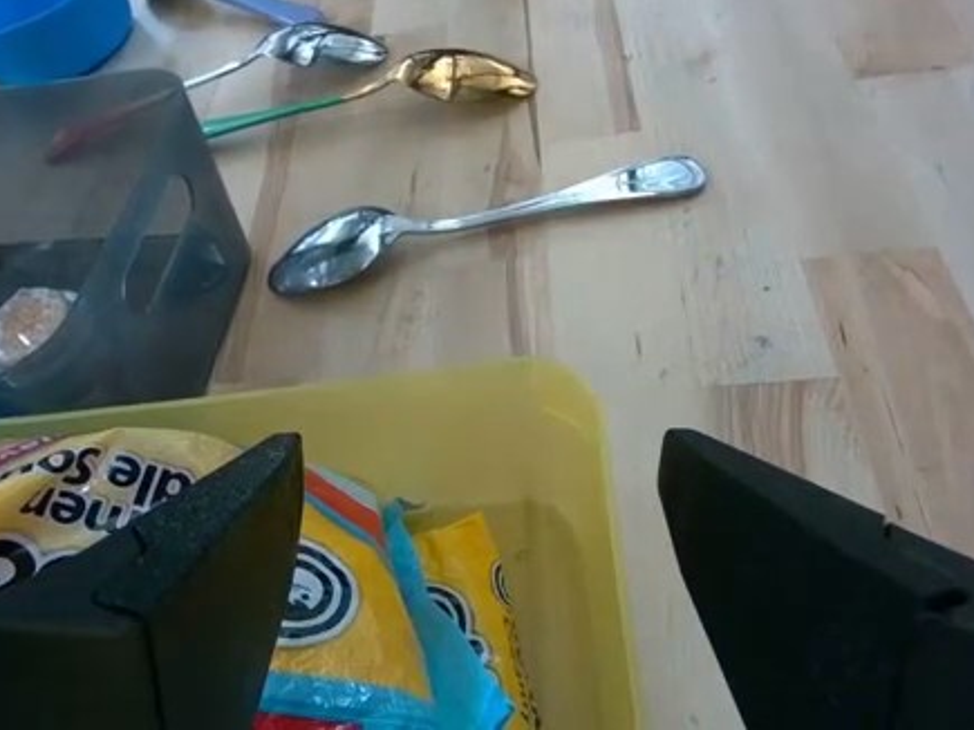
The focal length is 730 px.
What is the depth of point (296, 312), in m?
0.291
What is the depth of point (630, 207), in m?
0.283
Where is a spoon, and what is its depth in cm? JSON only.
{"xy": [334, 251], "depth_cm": 29.5}
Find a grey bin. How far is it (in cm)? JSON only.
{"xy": [70, 240], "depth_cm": 35.4}
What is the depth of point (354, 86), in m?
0.375
